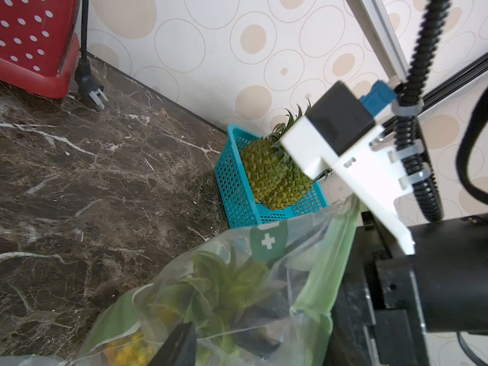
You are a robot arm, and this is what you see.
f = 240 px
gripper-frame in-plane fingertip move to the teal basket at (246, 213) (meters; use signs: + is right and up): (-0.018, -0.132)
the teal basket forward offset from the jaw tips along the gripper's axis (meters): 0.324
